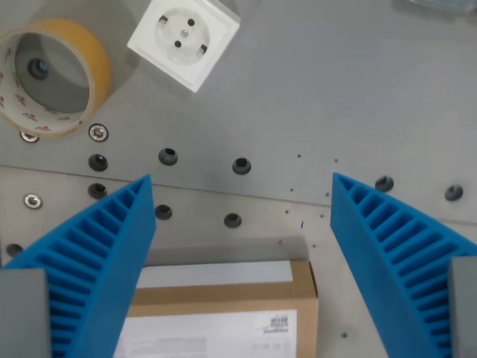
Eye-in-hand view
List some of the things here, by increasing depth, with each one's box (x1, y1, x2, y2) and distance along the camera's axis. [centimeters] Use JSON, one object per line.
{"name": "white power socket", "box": [127, 0, 240, 92], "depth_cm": 35.1}
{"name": "yellow tape roll", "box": [0, 19, 112, 138], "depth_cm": 37.5}
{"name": "metal screw", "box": [89, 124, 109, 142], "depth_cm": 41.6}
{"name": "metal screw", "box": [20, 132, 40, 143], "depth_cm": 41.7}
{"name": "cardboard box", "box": [115, 261, 318, 358], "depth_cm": 42.9}
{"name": "metal screw", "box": [24, 194, 42, 210], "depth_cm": 44.6}

